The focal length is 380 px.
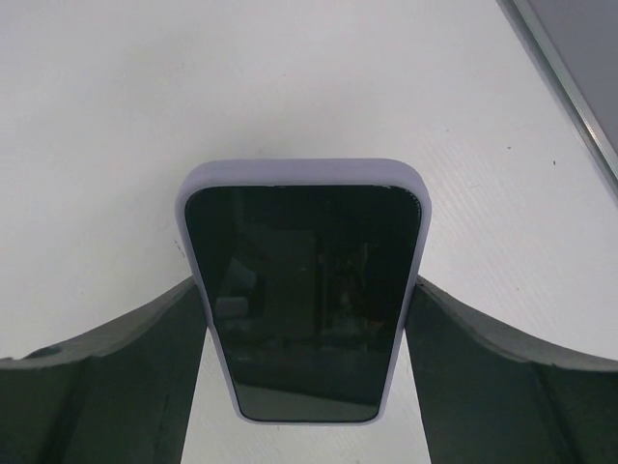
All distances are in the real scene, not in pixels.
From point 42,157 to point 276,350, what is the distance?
0.236m

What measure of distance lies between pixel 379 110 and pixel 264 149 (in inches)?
3.44

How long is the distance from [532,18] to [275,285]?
295 mm

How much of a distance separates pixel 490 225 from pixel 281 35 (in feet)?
0.665

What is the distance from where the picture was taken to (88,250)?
0.268m

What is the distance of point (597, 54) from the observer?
27.3 centimetres

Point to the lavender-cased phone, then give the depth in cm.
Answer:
(305, 241), 11.8 cm

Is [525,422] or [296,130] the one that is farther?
[296,130]

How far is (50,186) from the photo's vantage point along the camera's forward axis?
0.878ft

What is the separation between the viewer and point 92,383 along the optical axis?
6.8cm

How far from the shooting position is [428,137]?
0.270 metres

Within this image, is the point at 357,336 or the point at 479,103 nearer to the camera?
the point at 357,336

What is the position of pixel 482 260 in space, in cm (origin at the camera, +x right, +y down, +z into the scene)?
(12.4, 1.7, 27.1)

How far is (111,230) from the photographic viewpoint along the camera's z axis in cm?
26.8

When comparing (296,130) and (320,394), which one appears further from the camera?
(296,130)

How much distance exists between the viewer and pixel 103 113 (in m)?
0.267

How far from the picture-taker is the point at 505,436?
7.0cm

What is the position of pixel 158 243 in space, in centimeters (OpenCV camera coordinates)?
(-10.8, 0.4, 26.9)
